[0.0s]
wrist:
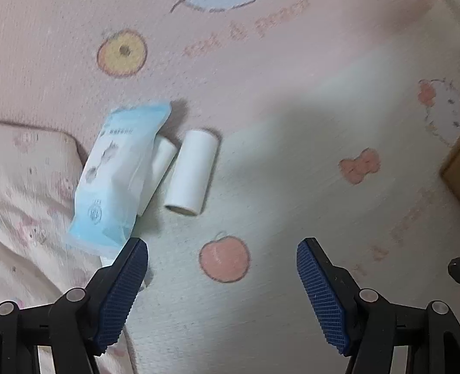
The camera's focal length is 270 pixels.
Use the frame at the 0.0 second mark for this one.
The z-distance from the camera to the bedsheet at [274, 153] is 32.4cm.
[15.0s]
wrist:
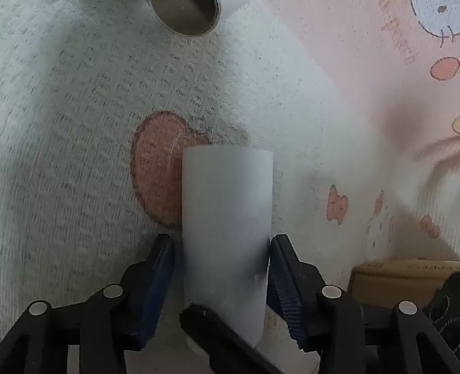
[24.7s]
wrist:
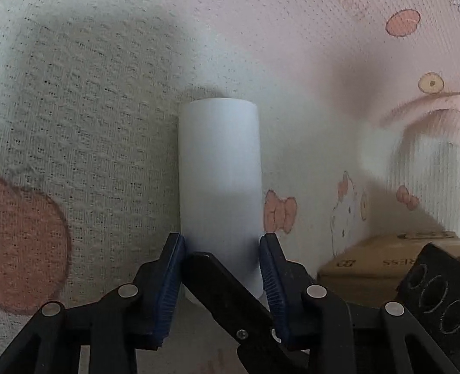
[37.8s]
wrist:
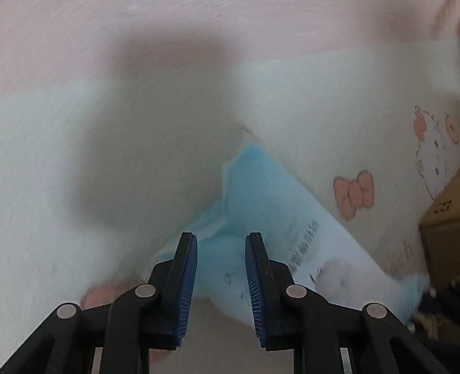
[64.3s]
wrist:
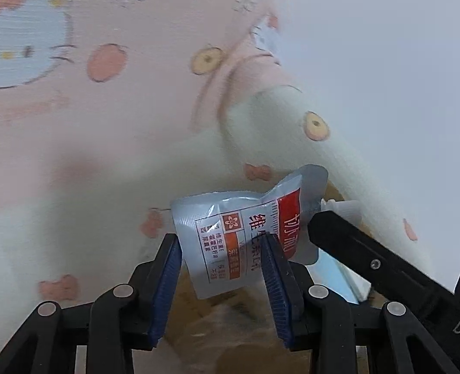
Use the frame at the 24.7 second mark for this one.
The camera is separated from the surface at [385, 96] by 41.1cm.
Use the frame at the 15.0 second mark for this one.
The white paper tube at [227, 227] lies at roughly 11.2cm from the camera.
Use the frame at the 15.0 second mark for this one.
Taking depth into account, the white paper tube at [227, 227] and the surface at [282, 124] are 10.5cm apart.
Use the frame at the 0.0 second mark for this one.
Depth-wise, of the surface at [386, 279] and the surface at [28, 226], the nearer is the surface at [386, 279].
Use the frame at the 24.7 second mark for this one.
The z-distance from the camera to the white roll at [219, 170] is 12.2cm.
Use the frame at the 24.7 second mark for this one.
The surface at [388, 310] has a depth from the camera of 7.0cm.
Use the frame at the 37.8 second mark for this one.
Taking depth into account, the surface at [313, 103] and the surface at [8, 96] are 23.9cm apart.
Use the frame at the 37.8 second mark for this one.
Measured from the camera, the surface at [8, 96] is 12.1cm away.
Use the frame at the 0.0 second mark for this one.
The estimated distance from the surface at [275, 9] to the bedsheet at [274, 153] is 19.8cm.
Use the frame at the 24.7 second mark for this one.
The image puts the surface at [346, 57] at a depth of 29.9cm.
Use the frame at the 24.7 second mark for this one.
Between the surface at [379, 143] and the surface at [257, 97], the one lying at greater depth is the surface at [379, 143].
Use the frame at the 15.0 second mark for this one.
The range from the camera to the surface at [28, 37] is 7.2cm.
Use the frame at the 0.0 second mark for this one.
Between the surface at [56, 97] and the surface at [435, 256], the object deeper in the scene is the surface at [56, 97].
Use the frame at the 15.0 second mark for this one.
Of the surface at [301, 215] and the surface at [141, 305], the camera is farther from the surface at [301, 215].
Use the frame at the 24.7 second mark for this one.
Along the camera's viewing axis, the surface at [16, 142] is 8.2cm out.
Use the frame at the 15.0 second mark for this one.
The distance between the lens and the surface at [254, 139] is 16.6cm.
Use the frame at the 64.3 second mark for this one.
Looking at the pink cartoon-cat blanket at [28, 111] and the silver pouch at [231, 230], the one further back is the pink cartoon-cat blanket.
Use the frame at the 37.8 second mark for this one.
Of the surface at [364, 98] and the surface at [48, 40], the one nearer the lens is the surface at [48, 40].
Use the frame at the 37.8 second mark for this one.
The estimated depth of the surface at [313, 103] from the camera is 21.6cm.
